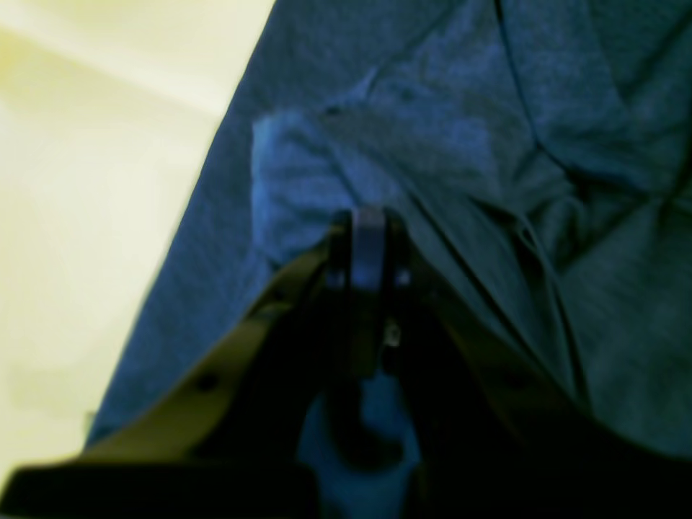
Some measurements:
please estimate depth for the spot at (8, 358)
1. 132 millimeters
2. 93 millimeters
Answer: 1
please estimate depth for the spot at (174, 94)
1. 86 millimeters
2. 156 millimeters
3. 26 millimeters
4. 47 millimeters
Answer: 2
please estimate depth for the spot at (113, 284)
1. 39 millimeters
2. 21 millimeters
3. 74 millimeters
4. 141 millimeters
Answer: 4
please estimate depth for the spot at (183, 347)
1. 454 millimeters
2. 138 millimeters
3. 251 millimeters
Answer: 2
please estimate depth for the spot at (584, 332)
1. 306 millimeters
2. 156 millimeters
3. 218 millimeters
Answer: 2
please estimate depth for the spot at (682, 336)
1. 161 millimeters
2. 101 millimeters
Answer: 1
Tell me if the spot at (591, 248) is beyond 400 millimeters from the camera.
1. No
2. Yes
Answer: 1
